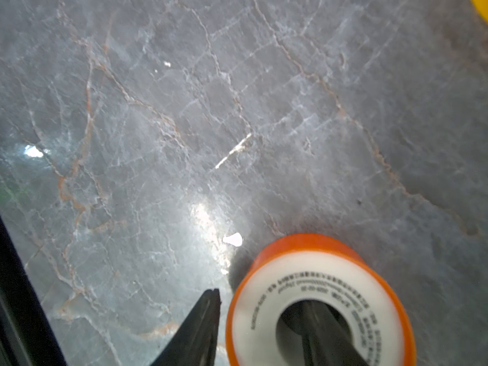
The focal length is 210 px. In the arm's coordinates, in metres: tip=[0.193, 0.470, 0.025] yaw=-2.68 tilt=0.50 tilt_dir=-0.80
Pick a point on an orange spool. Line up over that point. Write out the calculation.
Orange spool: at (317, 275)
Where the gripper would land: (259, 298)
Gap right in the image ~ 0.025 m
Gap up in the image ~ 0.017 m
Image right, in the arm's axes = (cos(yaw), sin(yaw)) = (cos(-2.68), sin(-2.68)) = (-0.895, -0.445)
Image up, in the arm's axes = (-sin(yaw), cos(yaw)) = (0.445, -0.895)
Move = gap right * image right + gap up * image up = 0.025 * (-0.895, -0.445) + 0.017 * (0.445, -0.895) = (-0.015, -0.026) m
Goal = tip + move = (0.193, 0.470) + (-0.015, -0.026) = (0.178, 0.444) m
Distance to move = sqrt((-0.015)**2 + (-0.026)**2) = 0.030 m
Lined up already (within 0.02 m)? 0.030 >= 0.02, so no
